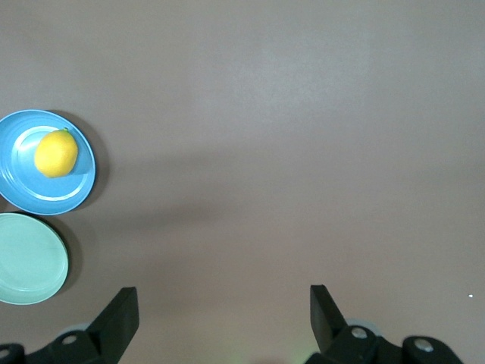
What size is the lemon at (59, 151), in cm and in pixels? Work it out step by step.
Real span ≈ 8.1 cm
Edge pixels: (40, 171), (73, 138)
Apparent span = √((73 − 40)² + (171 − 138)²) = 47 px
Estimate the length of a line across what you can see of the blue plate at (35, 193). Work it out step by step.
Real span ≈ 19.7 cm
Edge pixels: (47, 111), (47, 214)
Apparent span = 214 − 111 = 103 px
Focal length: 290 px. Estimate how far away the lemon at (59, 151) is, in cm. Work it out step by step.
Distance from the camera = focal length × real span ÷ apparent span = 290 × 8.1 ÷ 47 = 50.0 cm
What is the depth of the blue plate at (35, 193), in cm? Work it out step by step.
Distance from the camera = focal length × real span ÷ apparent span = 290 × 19.7 ÷ 103 = 55.5 cm
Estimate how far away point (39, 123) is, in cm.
54.4
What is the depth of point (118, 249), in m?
0.611
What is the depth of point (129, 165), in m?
0.573
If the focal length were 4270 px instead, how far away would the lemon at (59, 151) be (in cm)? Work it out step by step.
Distance from the camera = focal length × real span ÷ apparent span = 4270 × 8.1 ÷ 47 = 735.9 cm
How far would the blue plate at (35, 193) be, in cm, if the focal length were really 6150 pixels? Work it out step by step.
Distance from the camera = focal length × real span ÷ apparent span = 6150 × 19.7 ÷ 103 = 1176.3 cm
